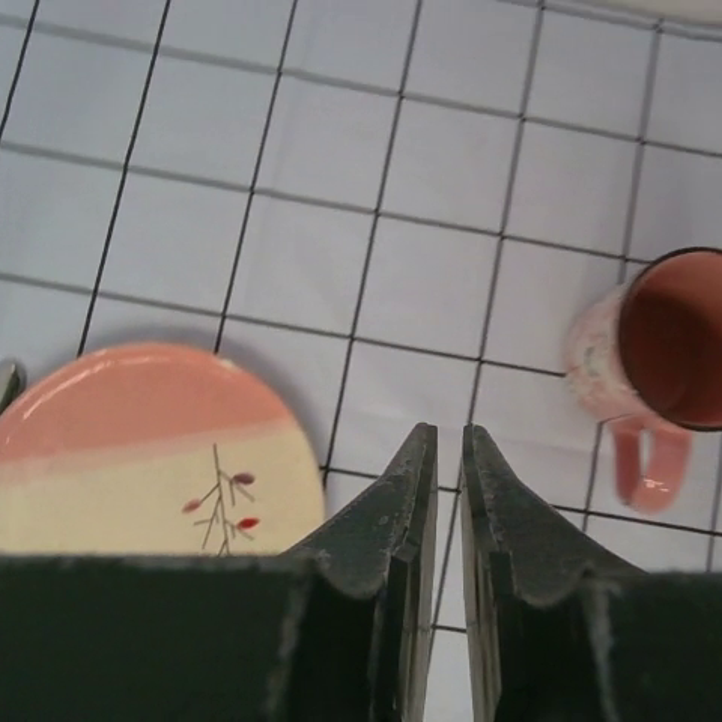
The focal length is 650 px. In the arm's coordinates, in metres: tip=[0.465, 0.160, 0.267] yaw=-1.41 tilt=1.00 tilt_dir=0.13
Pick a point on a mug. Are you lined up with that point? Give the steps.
Mug: at (701, 339)
Where the gripper would land if lowered vertically: (430, 430)
Gap right in the picture ≈ 0.152 m
Gap up in the picture ≈ 0.051 m
Picture right, in the arm's axes = (cos(yaw), sin(yaw)) = (cos(-1.41), sin(-1.41)) = (0.160, -0.987)
Picture up, in the arm's axes = (-sin(yaw), cos(yaw)) = (0.987, 0.160)
Move = gap right · picture right + gap up · picture up = 0.152 · (0.160, -0.987) + 0.051 · (0.987, 0.160) = (0.075, -0.142) m
Target = tip + move = (0.465, 0.160) + (0.075, -0.142) = (0.540, 0.018) m
Length of the move = √(0.075² + (-0.142)²) = 0.161 m
Lined up (within 0.02 m)? 0.161 ≥ 0.02, so no
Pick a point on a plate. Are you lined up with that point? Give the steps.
Plate: at (115, 452)
Where the gripper would land if lowered vertically: (430, 430)
Gap right in the picture ≈ -0.190 m
Gap up in the picture ≈ -0.014 m
Picture right, in the arm's axes = (cos(yaw), sin(yaw)) = (cos(-1.41), sin(-1.41)) = (0.160, -0.987)
Picture up, in the arm's axes = (-sin(yaw), cos(yaw)) = (0.987, 0.160)
Move = gap right · picture right + gap up · picture up = -0.190 · (0.160, -0.987) + (-0.014) · (0.987, 0.160) = (-0.044, 0.185) m
Target = tip + move = (0.465, 0.160) + (-0.044, 0.185) = (0.421, 0.345) m
Length of the move = √((-0.044)² + 0.185²) = 0.190 m
Lined up (within 0.02 m)? 0.190 ≥ 0.02, so no
